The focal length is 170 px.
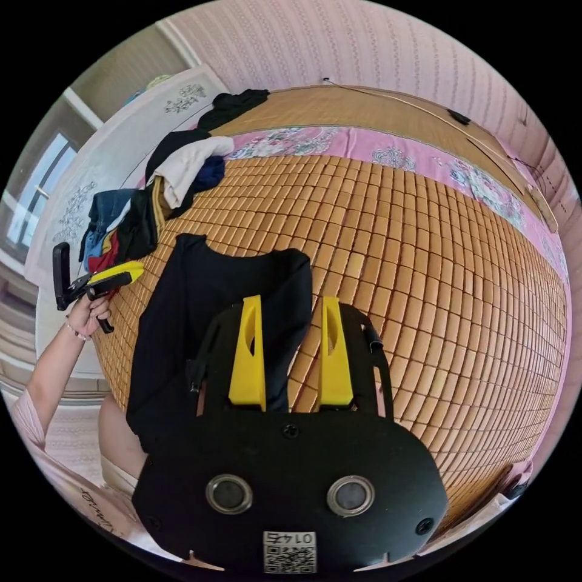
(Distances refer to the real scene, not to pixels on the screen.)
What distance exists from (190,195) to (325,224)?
348 millimetres

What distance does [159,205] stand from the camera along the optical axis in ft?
1.042

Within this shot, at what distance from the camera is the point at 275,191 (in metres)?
0.286

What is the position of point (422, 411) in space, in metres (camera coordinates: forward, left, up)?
(0.146, -0.167, -0.143)

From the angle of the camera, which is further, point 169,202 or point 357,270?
point 169,202

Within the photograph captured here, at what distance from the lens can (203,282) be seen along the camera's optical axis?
0.888 ft

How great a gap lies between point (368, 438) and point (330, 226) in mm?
251

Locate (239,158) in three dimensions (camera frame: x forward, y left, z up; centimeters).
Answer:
(36.5, 14.3, 38.9)

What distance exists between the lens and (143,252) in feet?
1.086

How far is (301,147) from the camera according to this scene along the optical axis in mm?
318

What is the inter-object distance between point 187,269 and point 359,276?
11.86 inches

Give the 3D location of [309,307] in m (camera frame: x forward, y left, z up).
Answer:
(0.213, -0.023, -0.012)

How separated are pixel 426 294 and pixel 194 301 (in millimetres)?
355

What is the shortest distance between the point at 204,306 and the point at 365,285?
0.247m

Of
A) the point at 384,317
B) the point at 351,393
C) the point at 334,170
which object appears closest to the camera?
the point at 351,393

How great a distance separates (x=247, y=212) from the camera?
0.946 feet

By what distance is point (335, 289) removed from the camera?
21.3 cm

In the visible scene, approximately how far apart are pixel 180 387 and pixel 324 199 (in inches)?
15.71

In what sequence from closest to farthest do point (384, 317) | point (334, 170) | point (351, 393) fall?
point (351, 393) < point (384, 317) < point (334, 170)

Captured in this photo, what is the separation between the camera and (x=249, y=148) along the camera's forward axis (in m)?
0.371

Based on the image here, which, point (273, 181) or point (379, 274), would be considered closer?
point (379, 274)

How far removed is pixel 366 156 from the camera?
26.4cm

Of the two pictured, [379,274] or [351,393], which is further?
[379,274]
